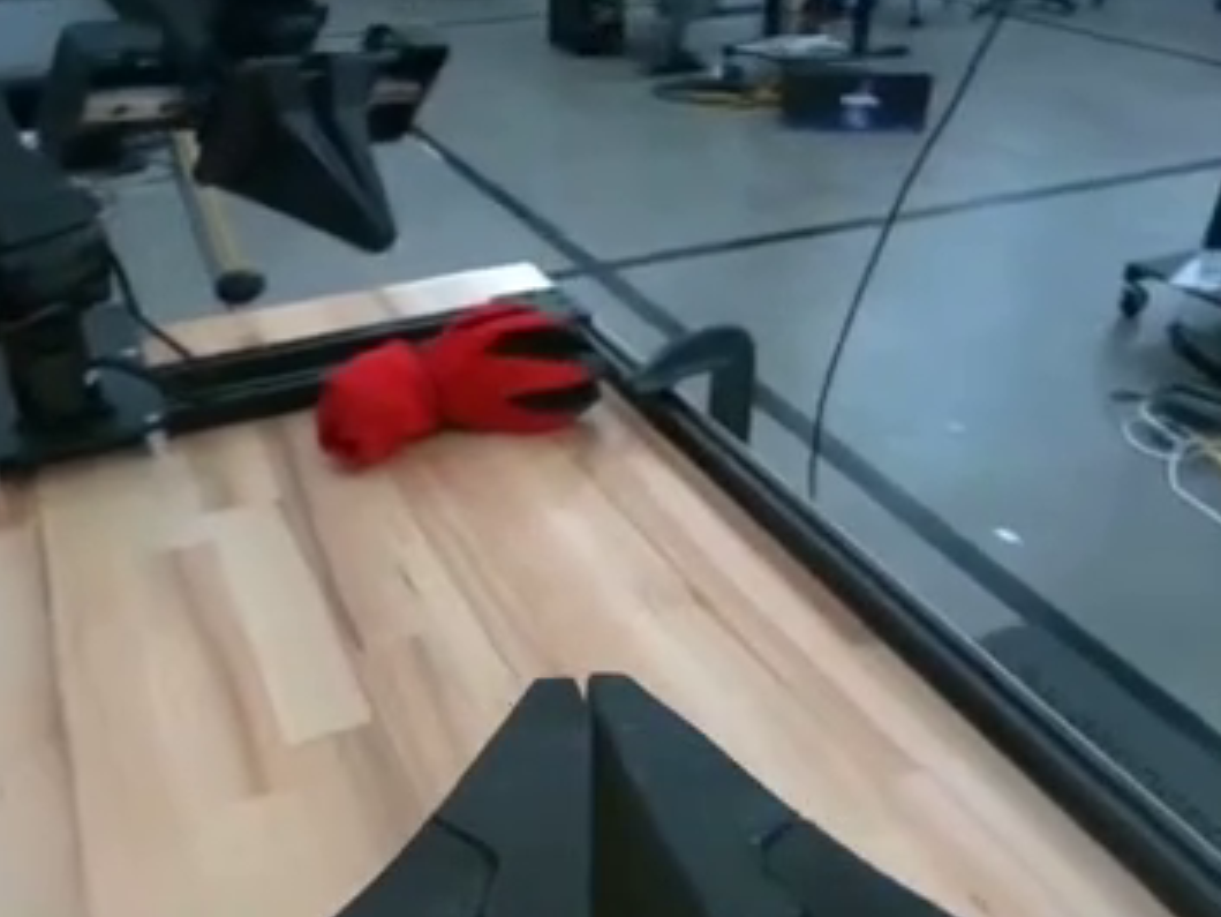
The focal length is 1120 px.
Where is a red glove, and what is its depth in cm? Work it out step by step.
Pixel: (496, 375)
Edges: (320, 404), (585, 354)
Span in pixels = sqrt((585 - 320)**2 + (404 - 354)**2) = 270 px
Actual span ~ 17.5 cm
Depth = focal length * actual span / span in pixels = 1120 * 17.5 / 270 = 72.6 cm
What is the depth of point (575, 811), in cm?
7.5
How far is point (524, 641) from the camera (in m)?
0.567
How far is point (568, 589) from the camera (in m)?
0.602
